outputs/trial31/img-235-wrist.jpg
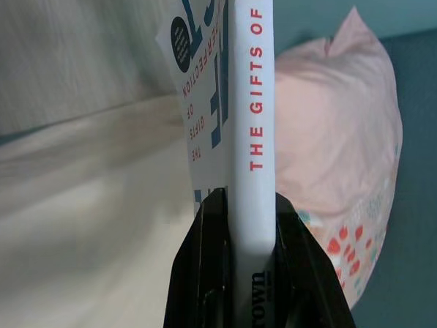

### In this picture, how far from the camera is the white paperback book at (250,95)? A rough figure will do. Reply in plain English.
The white paperback book at (250,95) appears at a camera distance of 8 centimetres.

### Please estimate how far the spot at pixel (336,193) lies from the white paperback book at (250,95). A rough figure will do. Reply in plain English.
The Euclidean distance from the spot at pixel (336,193) to the white paperback book at (250,95) measures 43 centimetres.

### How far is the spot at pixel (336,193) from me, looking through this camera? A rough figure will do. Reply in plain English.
The image puts the spot at pixel (336,193) at a depth of 47 centimetres.

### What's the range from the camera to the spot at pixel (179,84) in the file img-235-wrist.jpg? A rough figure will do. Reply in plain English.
The camera depth at the spot at pixel (179,84) in the file img-235-wrist.jpg is 19 centimetres.

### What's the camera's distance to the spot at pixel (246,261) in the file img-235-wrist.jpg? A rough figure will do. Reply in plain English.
From the look of it, the spot at pixel (246,261) in the file img-235-wrist.jpg is 7 centimetres from the camera.

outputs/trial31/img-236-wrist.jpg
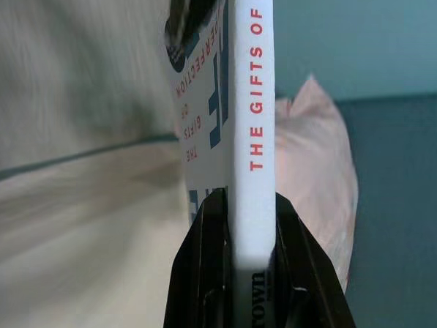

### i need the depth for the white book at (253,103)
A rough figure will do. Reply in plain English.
The white book at (253,103) lies at roughly 8 centimetres from the camera.

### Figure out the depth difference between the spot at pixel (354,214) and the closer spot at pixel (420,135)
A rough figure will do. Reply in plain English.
Behind the spot at pixel (420,135), at a greater camera distance, sits the spot at pixel (354,214), by 9 centimetres.

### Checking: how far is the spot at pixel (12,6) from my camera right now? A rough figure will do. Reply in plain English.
Relative to the camera, the spot at pixel (12,6) sits at a depth of 61 centimetres.

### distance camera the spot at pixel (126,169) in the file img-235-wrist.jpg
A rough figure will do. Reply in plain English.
From the look of it, the spot at pixel (126,169) in the file img-235-wrist.jpg is 34 centimetres from the camera.

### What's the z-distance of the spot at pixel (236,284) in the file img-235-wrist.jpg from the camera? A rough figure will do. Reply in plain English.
From the lens, the spot at pixel (236,284) in the file img-235-wrist.jpg is about 7 centimetres away.

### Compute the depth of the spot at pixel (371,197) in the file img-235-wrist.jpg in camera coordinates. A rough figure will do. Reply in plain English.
The spot at pixel (371,197) in the file img-235-wrist.jpg sits 53 centimetres from the camera.

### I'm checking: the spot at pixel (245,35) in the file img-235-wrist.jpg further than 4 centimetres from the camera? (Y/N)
Y.

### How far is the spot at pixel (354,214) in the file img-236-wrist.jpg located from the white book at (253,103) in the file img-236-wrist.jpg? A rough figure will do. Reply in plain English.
The distance from the spot at pixel (354,214) in the file img-236-wrist.jpg to the white book at (253,103) in the file img-236-wrist.jpg is 65 centimetres.

